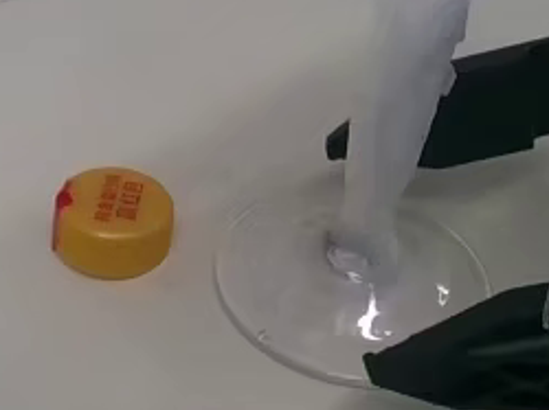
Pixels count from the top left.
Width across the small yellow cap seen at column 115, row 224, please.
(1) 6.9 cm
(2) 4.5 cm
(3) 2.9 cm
(3) 2.9 cm
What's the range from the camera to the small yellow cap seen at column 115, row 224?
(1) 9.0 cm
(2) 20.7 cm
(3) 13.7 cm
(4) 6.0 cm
(2) 20.7 cm
